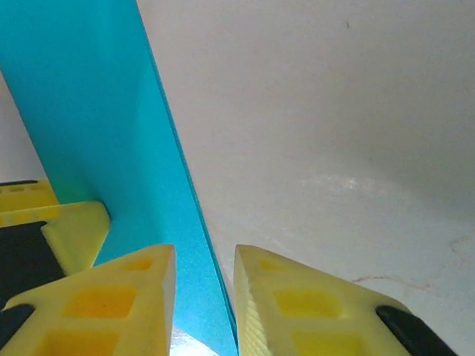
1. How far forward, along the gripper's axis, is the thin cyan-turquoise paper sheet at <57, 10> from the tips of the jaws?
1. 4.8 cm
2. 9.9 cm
2
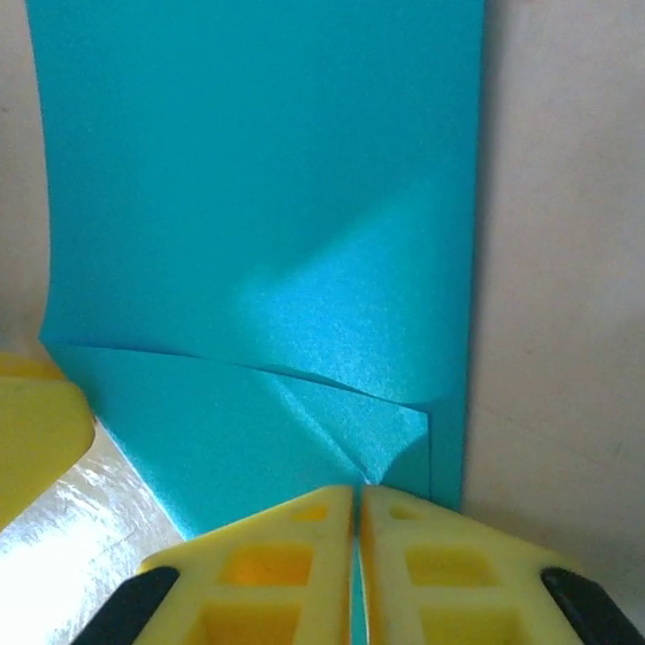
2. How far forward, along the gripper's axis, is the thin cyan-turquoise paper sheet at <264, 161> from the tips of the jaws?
2.1 cm.
